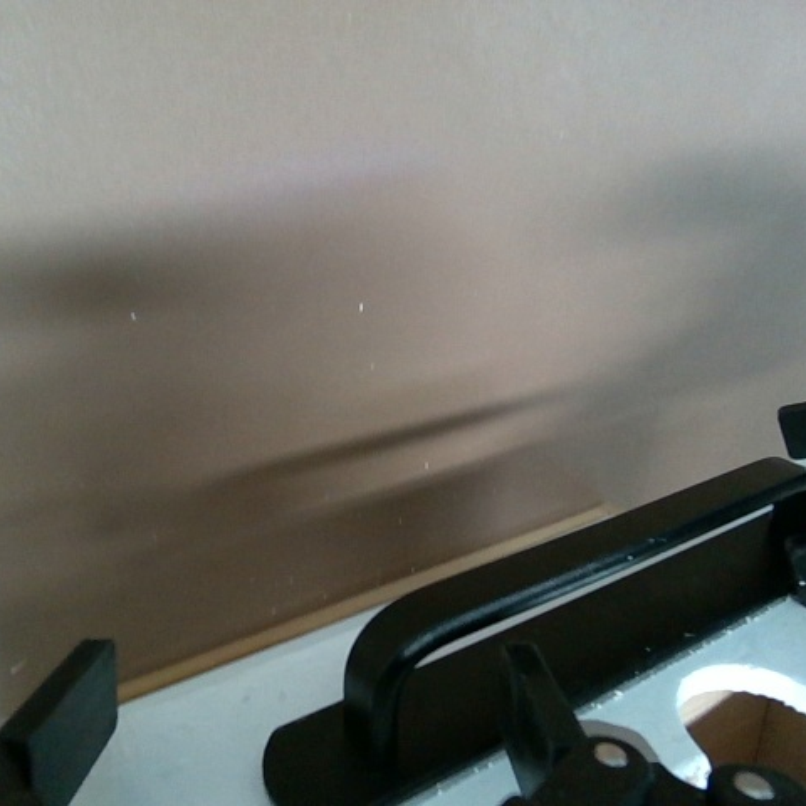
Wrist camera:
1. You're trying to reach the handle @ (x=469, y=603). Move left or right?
Right.
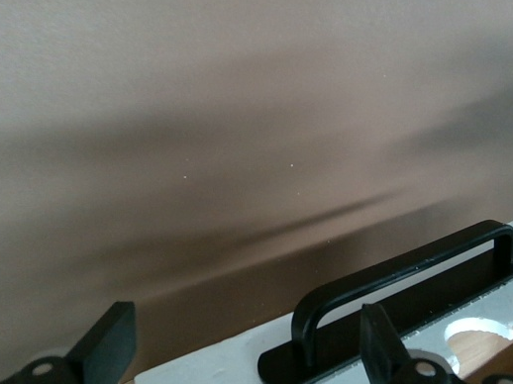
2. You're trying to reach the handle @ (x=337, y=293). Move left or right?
Right.
